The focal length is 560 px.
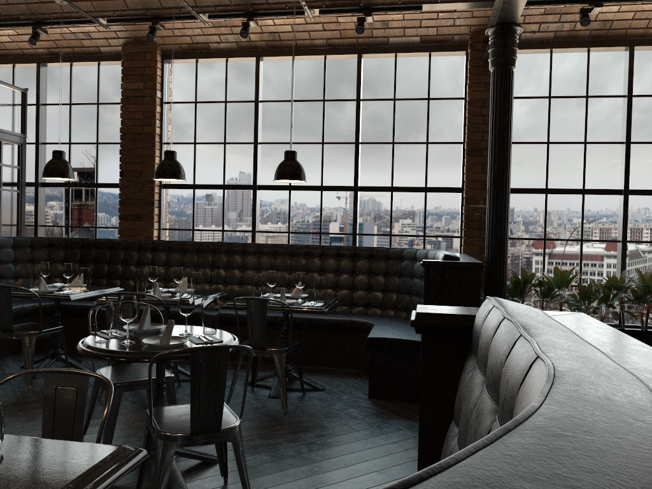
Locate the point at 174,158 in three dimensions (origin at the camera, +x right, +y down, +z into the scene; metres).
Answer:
(-1.34, -0.76, 5.01)

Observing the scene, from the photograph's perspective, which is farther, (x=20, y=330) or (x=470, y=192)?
(x=470, y=192)

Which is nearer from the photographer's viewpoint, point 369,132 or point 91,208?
point 369,132

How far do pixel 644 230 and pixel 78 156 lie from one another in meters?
6.82

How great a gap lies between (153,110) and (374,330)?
399 cm

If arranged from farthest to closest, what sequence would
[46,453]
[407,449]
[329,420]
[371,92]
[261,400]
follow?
[371,92] > [261,400] > [329,420] > [407,449] > [46,453]

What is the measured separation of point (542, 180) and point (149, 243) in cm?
451

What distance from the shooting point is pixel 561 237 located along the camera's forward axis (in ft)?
20.6

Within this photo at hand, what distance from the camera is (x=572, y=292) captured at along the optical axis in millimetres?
6273

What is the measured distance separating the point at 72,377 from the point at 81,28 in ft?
19.5

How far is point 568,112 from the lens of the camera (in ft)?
20.5

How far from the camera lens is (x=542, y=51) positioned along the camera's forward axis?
628cm

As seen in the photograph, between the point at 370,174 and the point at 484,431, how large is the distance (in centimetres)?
581

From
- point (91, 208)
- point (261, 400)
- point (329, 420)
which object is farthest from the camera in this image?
point (91, 208)

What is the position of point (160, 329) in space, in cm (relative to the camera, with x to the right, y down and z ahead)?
(-97, 50, 332)

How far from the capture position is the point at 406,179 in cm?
657

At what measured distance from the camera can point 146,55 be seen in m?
6.88

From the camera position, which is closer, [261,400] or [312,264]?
[261,400]

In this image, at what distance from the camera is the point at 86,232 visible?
7.29m

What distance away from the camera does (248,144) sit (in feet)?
22.6

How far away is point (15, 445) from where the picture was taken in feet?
5.03

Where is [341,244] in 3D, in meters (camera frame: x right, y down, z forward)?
(0.19, 0.00, 6.71)

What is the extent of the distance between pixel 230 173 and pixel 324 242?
1451mm
